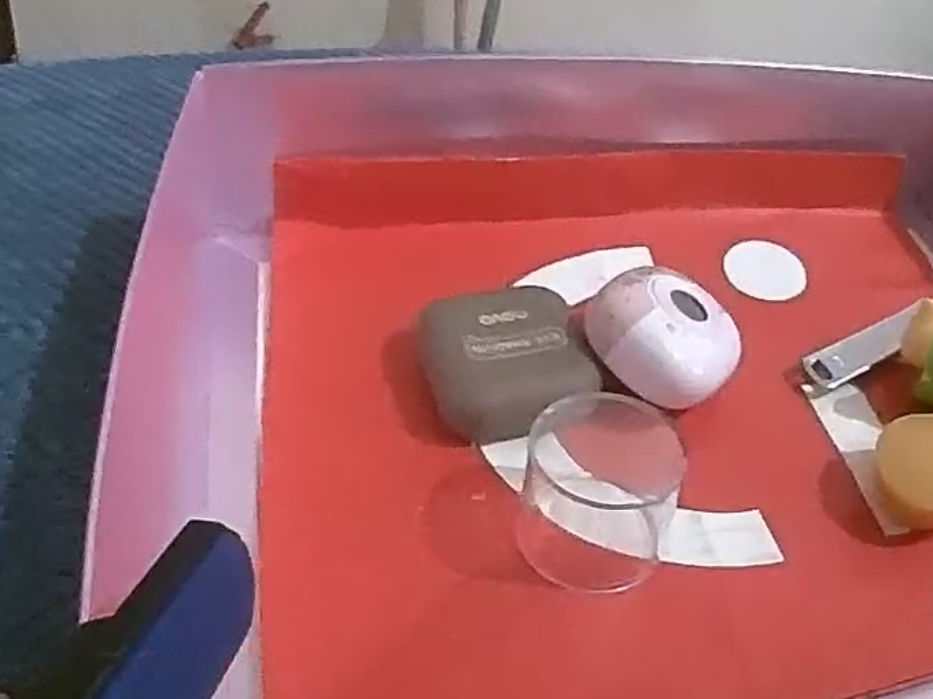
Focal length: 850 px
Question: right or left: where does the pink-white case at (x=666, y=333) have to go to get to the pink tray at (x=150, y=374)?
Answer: left

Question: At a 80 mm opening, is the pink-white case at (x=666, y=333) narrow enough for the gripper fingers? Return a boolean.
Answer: true

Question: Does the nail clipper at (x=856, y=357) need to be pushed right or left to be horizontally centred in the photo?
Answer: left

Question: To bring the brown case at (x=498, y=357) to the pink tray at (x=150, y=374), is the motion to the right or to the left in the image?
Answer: left

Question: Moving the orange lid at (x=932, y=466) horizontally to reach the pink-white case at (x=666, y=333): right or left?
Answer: left

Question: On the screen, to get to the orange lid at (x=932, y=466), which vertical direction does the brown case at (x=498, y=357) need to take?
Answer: down

